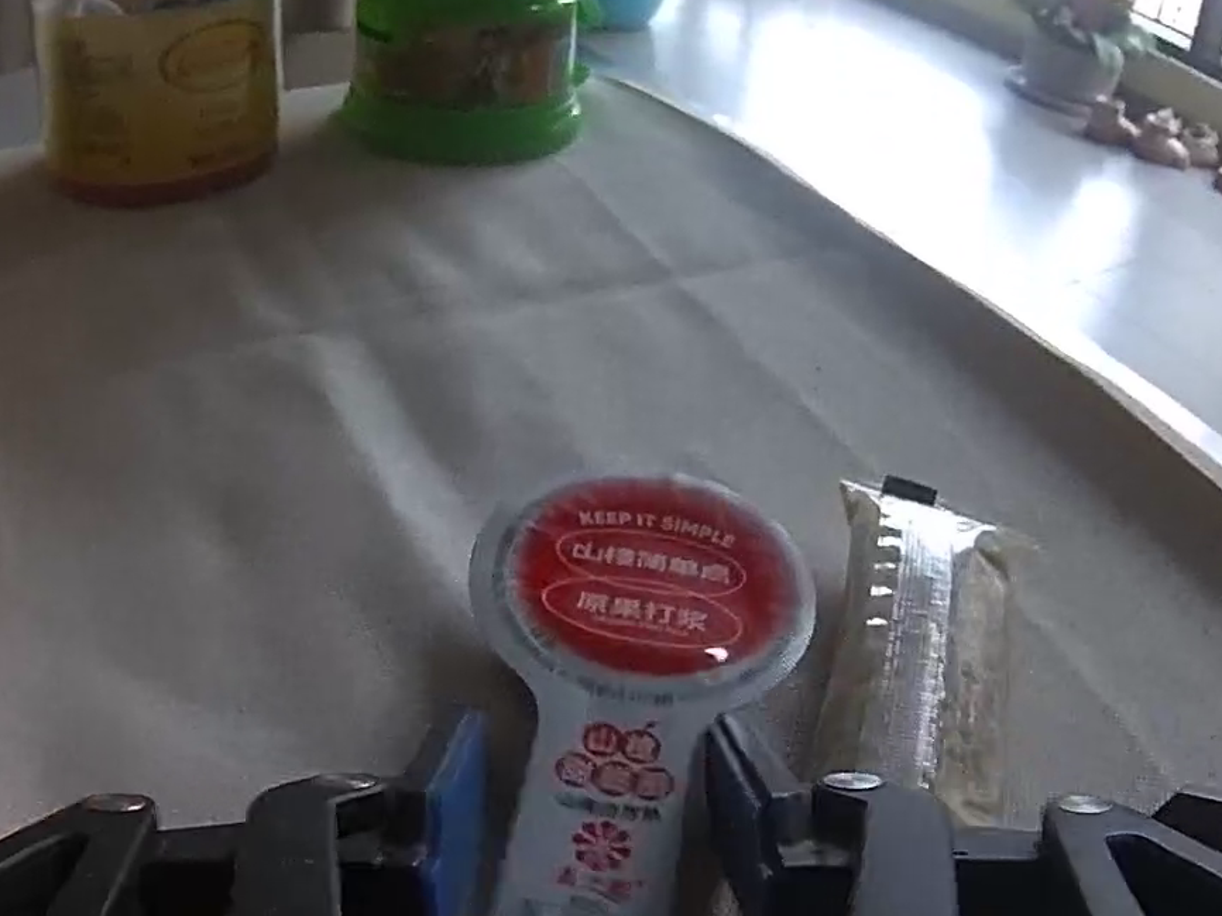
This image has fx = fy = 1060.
Input: Would moving the yellow label @ <172, 93> leftward in the camera view bring it horizontally closer to the red round label @ <651, 577>?
(A) yes
(B) no
Output: B
Input: If this photo were turned upside down, would the yellow label @ <172, 93> show up to the right or left of the red round label @ <651, 577>?
(A) right
(B) left
Output: A
Input: If they were matching objects, which would take up more pixels in this wrist-camera shot, the yellow label @ <172, 93> or the red round label @ <651, 577>?
(A) the yellow label
(B) the red round label
Output: B
